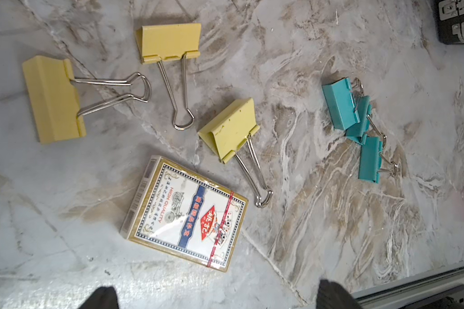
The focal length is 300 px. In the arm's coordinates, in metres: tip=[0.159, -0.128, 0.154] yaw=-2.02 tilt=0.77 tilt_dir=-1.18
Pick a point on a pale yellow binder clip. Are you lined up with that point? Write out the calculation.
Pale yellow binder clip: pixel (228, 132)
Spot straight below the gripper: (107, 217)
Offset right in the image: about 0.091 m
Offset up in the image: about 0.058 m
Image right, in the arm's axes = (cos(yaw), sin(yaw)) = (cos(-2.02), sin(-2.02)) = (-0.434, -0.901)
Image up, in the arm's axes = (-sin(yaw), cos(yaw)) = (0.901, -0.434)
Move = offset right * image right + offset up * image up = 0.091 * (-0.434, -0.901) + 0.058 * (0.901, -0.434) = (0.013, -0.107) m
Goal = tip + move = (0.159, -0.128) + (0.013, -0.107) = (0.172, -0.235) m
Length of the move = sqrt(0.013^2 + (-0.107)^2) = 0.108 m
Lined up (within 0.02 m)? 0.108 >= 0.02, so no
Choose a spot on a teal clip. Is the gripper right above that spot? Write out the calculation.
Teal clip: pixel (336, 91)
Spot straight below the gripper: (107, 217)
Offset right in the image: about 0.229 m
Offset up in the image: about 0.104 m
Image right, in the arm's axes = (cos(yaw), sin(yaw)) = (cos(-2.02), sin(-2.02)) = (-0.434, -0.901)
Image up, in the arm's axes = (-sin(yaw), cos(yaw)) = (0.901, -0.434)
Move = offset right * image right + offset up * image up = 0.229 * (-0.434, -0.901) + 0.104 * (0.901, -0.434) = (-0.006, -0.251) m
Goal = tip + move = (0.159, -0.128) + (-0.006, -0.251) = (0.153, -0.379) m
Length of the move = sqrt((-0.006)^2 + (-0.251)^2) = 0.251 m
Lined up (within 0.02 m)? 0.251 >= 0.02, so no
